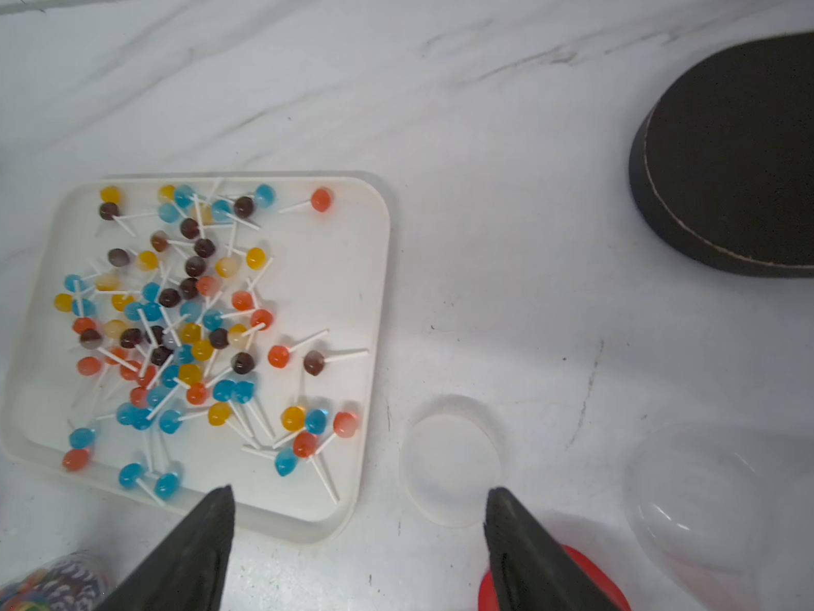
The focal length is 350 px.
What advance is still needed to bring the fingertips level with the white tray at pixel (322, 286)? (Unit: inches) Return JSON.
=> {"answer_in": 6.3}
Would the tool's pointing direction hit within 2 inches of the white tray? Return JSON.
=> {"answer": true}
